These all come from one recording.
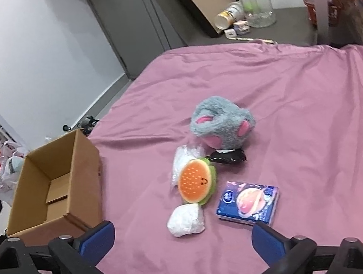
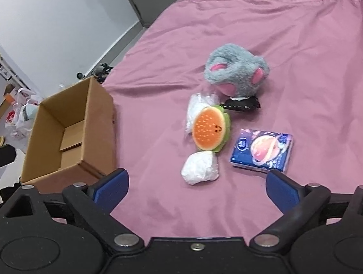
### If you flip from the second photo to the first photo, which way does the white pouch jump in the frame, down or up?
down

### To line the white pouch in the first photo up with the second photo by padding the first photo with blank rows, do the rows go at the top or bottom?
bottom

